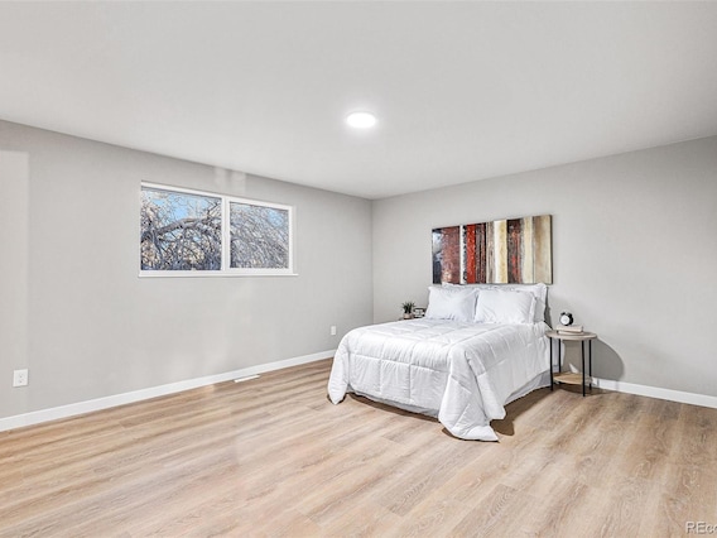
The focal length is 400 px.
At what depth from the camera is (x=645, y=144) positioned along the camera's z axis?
11.9 feet

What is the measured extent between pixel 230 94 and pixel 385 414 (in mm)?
2711

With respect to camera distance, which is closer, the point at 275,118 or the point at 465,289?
the point at 275,118

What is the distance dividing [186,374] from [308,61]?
10.8 ft

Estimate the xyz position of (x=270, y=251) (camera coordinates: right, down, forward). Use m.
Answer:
(-1.10, -0.21, 5.02)

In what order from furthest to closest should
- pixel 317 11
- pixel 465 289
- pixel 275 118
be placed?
pixel 465 289
pixel 275 118
pixel 317 11

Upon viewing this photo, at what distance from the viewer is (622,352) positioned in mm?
3849

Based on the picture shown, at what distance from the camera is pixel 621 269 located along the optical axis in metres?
3.87

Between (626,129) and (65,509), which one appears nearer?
(65,509)

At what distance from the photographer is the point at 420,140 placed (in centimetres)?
356

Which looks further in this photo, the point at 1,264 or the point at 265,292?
the point at 265,292

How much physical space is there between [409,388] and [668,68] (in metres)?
2.75

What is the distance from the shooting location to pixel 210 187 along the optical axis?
4.38 m

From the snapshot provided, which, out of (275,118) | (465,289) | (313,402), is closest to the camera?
(275,118)

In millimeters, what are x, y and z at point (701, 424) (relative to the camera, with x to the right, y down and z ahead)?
(2610, 1187, 2981)

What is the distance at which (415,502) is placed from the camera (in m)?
2.05

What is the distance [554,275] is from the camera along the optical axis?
4319 mm

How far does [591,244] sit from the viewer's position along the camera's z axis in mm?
4062

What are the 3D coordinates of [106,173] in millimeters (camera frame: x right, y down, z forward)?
(-2273, -860, 3611)

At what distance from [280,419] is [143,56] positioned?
2.67m

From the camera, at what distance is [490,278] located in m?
4.80

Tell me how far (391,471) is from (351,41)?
2424 millimetres

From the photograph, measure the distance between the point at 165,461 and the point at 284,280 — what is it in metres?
2.76
